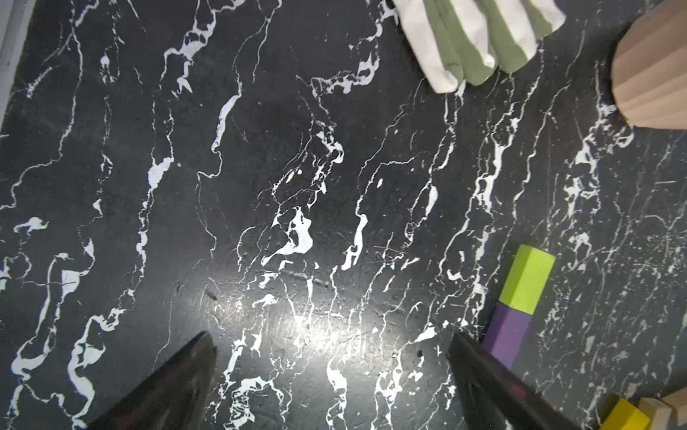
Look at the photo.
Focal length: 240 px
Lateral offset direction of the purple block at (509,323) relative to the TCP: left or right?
Right
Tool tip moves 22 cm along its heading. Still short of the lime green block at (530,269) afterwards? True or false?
False
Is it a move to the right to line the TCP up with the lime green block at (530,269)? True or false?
True
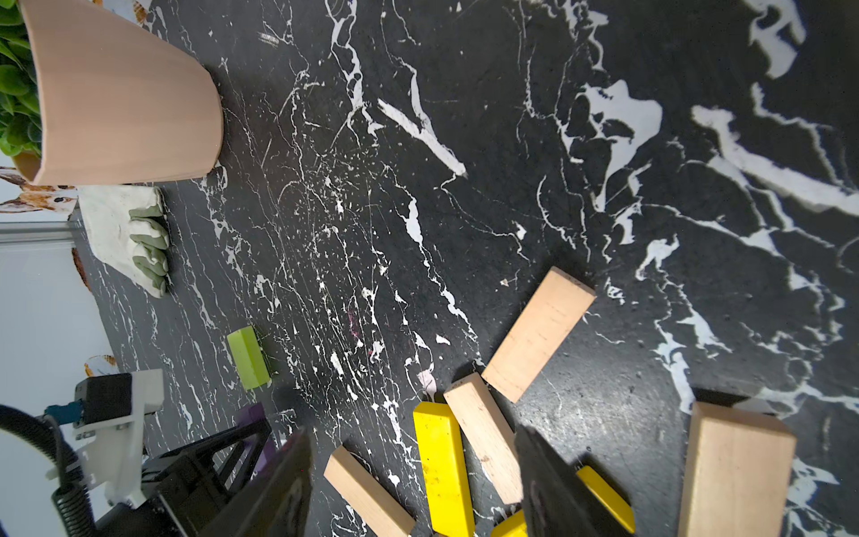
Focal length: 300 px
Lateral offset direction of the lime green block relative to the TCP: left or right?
Left
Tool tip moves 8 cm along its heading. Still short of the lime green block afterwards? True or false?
True
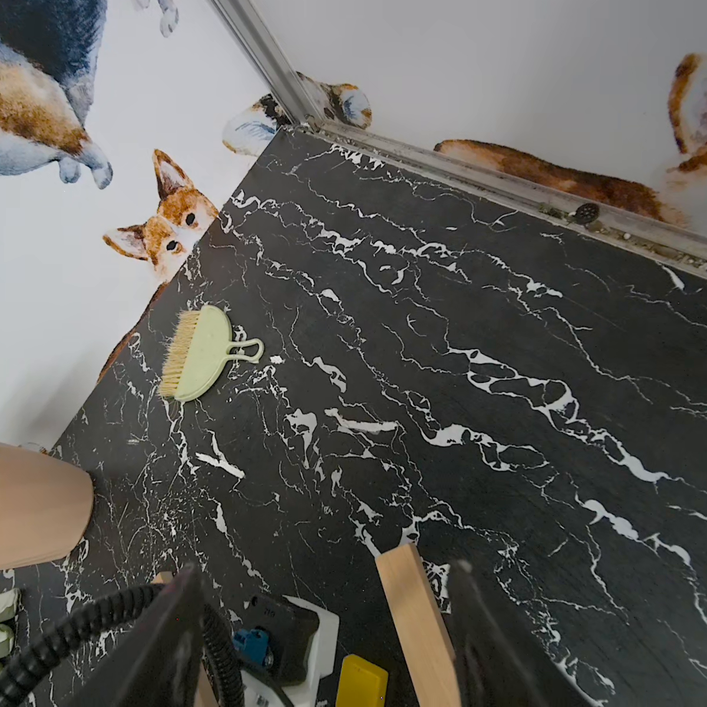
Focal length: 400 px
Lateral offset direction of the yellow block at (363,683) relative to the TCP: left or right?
Right
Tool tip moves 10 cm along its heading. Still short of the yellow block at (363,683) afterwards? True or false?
False
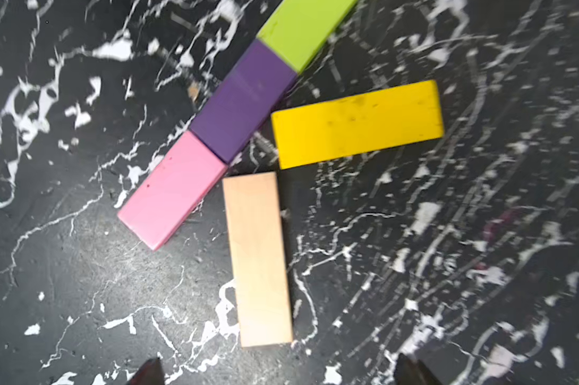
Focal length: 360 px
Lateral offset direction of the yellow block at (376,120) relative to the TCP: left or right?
Right
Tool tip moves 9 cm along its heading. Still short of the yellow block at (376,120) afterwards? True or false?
True
